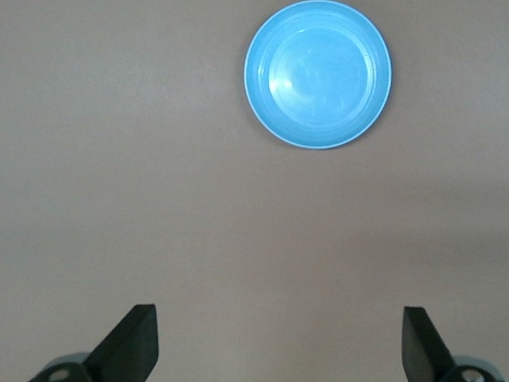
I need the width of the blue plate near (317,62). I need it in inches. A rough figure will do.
8 inches

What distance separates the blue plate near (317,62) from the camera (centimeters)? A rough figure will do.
58 centimeters

